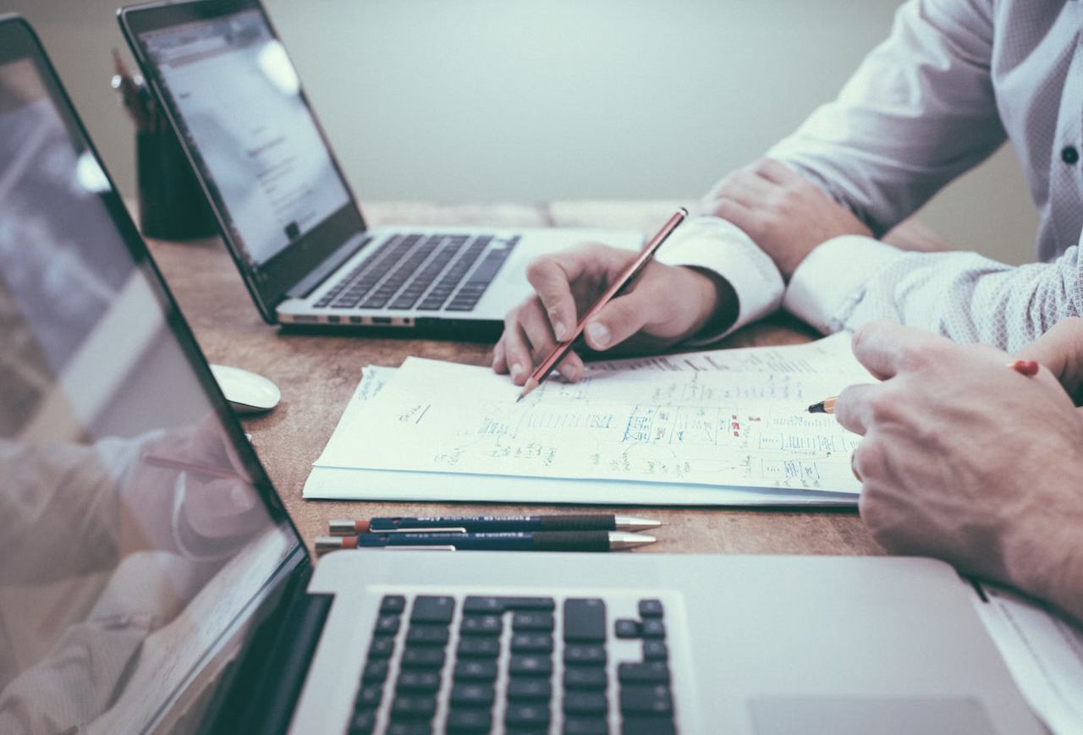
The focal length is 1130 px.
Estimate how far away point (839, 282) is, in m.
0.64
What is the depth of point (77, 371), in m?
0.36
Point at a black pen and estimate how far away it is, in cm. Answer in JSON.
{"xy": [492, 540], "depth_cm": 43.9}
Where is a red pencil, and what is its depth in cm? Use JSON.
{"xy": [604, 300], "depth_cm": 58.2}
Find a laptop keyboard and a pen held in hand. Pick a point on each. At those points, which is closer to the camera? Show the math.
Laptop keyboard: at (421, 275), depth ~ 70.2 cm
Pen held in hand: at (1015, 366), depth ~ 44.5 cm
Depths: 44.5 < 70.2
Closer to the camera: pen held in hand
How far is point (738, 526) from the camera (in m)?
0.46
